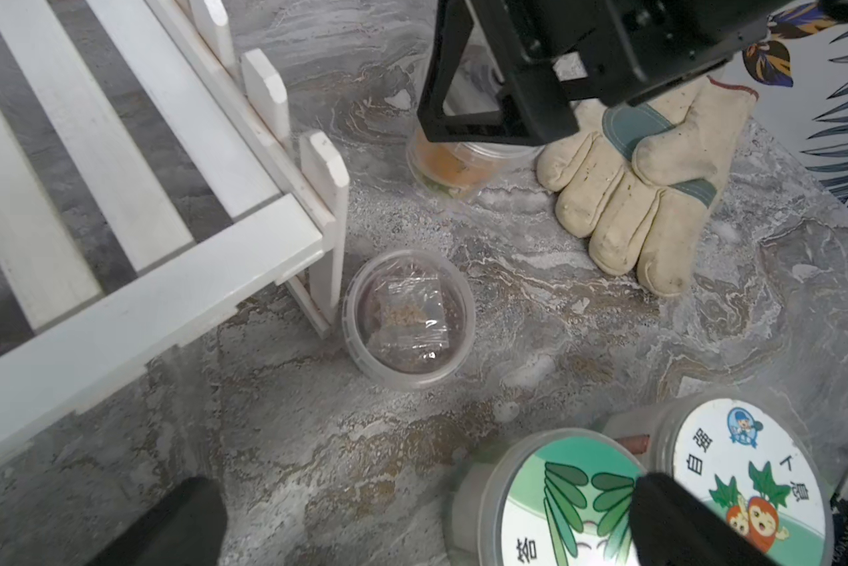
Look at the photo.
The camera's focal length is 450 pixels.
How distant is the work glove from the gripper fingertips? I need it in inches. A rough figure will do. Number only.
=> 13
